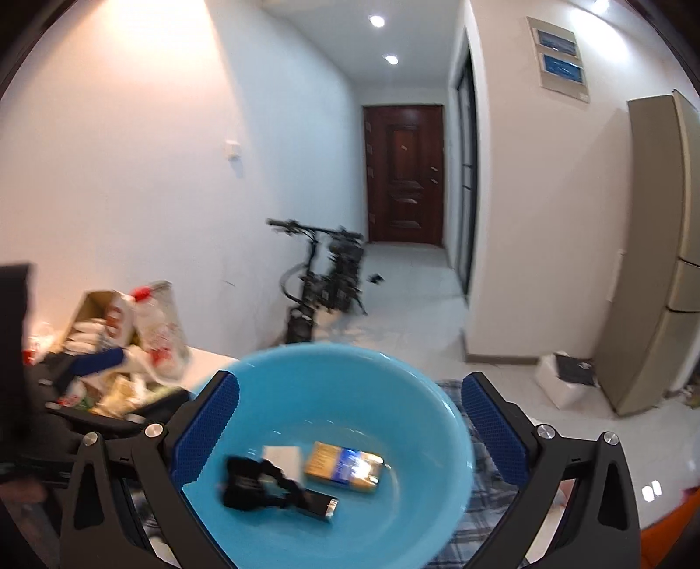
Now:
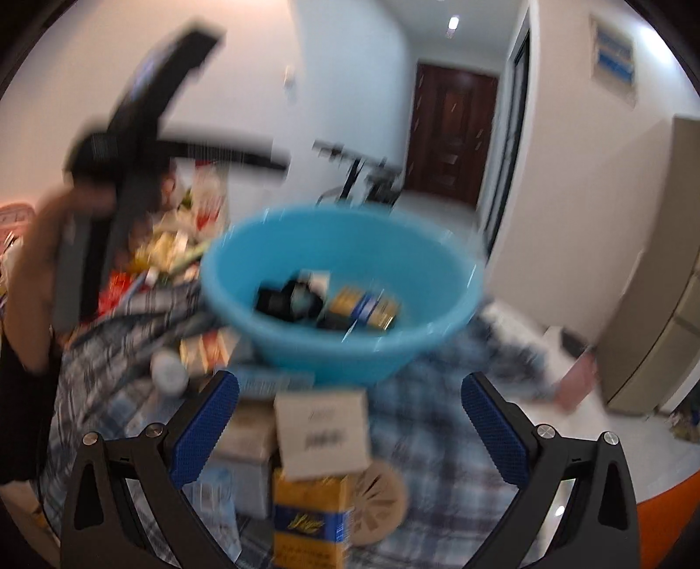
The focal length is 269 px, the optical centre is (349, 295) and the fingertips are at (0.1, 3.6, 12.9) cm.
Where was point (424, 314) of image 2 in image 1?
[413, 466]
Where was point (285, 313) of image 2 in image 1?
[256, 496]
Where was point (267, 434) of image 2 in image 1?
out of view
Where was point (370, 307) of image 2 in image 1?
[351, 466]
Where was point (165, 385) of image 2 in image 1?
out of view
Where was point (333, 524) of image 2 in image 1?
out of view
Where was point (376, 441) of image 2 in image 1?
out of view
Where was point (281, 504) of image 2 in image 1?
out of view
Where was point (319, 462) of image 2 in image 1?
out of view
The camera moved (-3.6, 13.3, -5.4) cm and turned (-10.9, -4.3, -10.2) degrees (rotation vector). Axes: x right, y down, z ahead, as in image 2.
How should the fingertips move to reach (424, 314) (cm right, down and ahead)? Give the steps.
Same point in image 1: (413, 466)
Lens distortion: too large to triangulate
Estimated depth: about 33.4 cm
Right of the camera: about 9.6 cm
Down from the camera: about 2.4 cm
Offset = (right, down, depth) - fingertips = (9.6, 2.4, 33.4) - (0.1, 3.6, 12.9) = (9.5, -1.2, 20.5) cm
Would the fingertips close on that exact spot? no
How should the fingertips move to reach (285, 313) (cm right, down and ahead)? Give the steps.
Same point in image 1: (256, 496)
Lens distortion: too large to triangulate
Estimated depth: about 31.7 cm
Right of the camera: about -7.7 cm
Down from the camera: about 2.2 cm
Offset = (right, down, depth) - fingertips = (-7.7, 2.2, 31.7) - (0.1, 3.6, 12.9) = (-7.8, -1.4, 18.8) cm
Would the fingertips close on that exact spot? no
